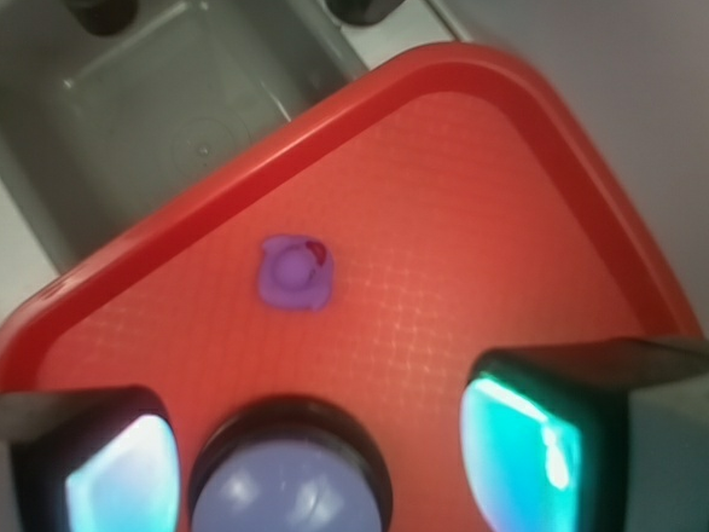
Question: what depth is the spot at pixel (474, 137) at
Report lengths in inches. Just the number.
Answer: 7.4

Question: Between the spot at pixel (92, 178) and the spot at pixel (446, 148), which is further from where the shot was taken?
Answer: spot at pixel (92, 178)

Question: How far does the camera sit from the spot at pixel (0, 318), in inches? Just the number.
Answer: 6.5

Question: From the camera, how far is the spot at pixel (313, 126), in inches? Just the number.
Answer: 6.5

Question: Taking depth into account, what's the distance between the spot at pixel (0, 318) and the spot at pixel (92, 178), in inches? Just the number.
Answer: 3.6

